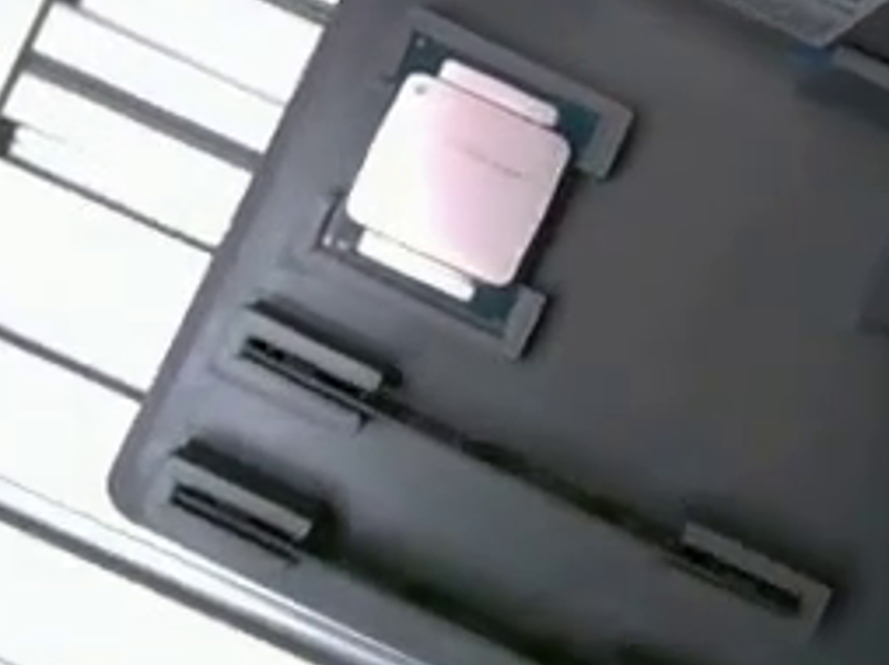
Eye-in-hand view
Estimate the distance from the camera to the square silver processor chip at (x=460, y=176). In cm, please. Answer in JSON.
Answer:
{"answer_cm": 31.5}
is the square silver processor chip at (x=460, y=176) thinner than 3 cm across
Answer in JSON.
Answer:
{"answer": false}
